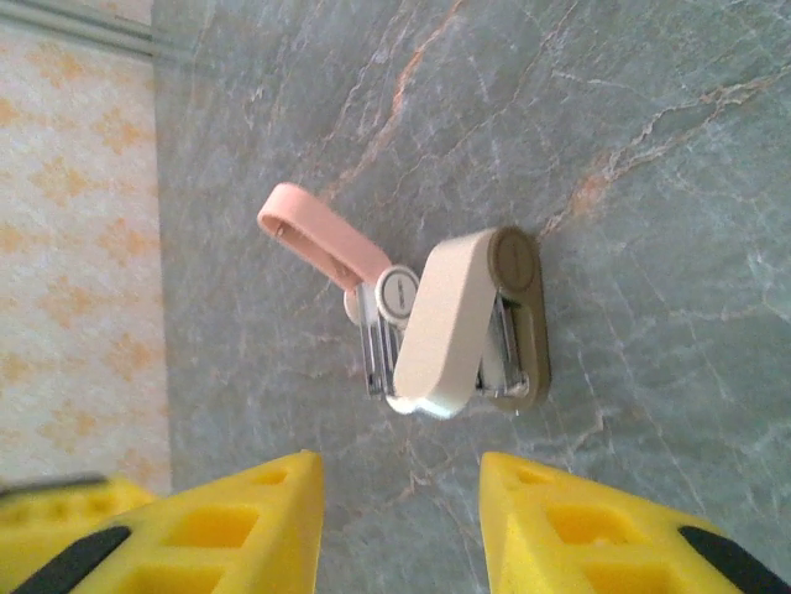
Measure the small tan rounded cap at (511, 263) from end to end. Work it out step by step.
True size ≈ 2.3 cm
Edge pixels: (511, 227), (511, 293)
Size in pixels = 293 - 227 = 66 px
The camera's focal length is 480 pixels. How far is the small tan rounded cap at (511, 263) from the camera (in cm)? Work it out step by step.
Distance from the camera = focal length · true size / size in pixels = 480 · 2.3 / 66 = 16.7 cm
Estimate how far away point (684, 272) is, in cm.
13.6
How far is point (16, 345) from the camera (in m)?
0.52
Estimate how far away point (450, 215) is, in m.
0.21
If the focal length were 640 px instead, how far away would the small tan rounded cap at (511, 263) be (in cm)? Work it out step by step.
Distance from the camera = focal length · true size / size in pixels = 640 · 2.3 / 66 = 22.3 cm
